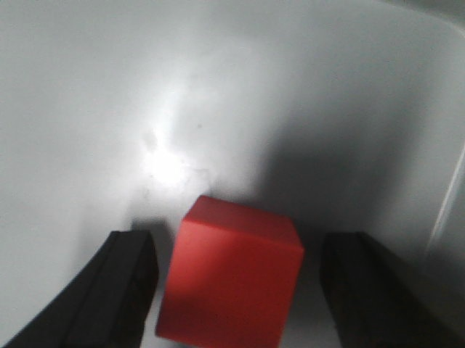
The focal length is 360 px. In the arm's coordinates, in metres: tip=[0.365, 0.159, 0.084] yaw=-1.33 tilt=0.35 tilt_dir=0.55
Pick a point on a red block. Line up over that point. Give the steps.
Red block: at (237, 254)
Going straight down, the gripper lands at: (233, 253)
Gap right in the image ≈ 0.002 m
Gap up in the image ≈ 0.006 m
Image right, in the arm's axes = (cos(yaw), sin(yaw)) = (cos(-1.33), sin(-1.33)) = (0.238, -0.971)
Image up, in the arm's axes = (-sin(yaw), cos(yaw)) = (0.971, 0.238)
Move = gap right × image right + gap up × image up = 0.002 × (0.238, -0.971) + 0.006 × (0.971, 0.238) = (0.006, -0.001) m
New position = tip + move = (0.365, 0.159) + (0.006, -0.001) = (0.371, 0.158) m
Distance to move = √(0.006² + (-0.001)²) = 0.006 m
Lined up already (within 0.02 m)? 0.006 < 0.02, so yes
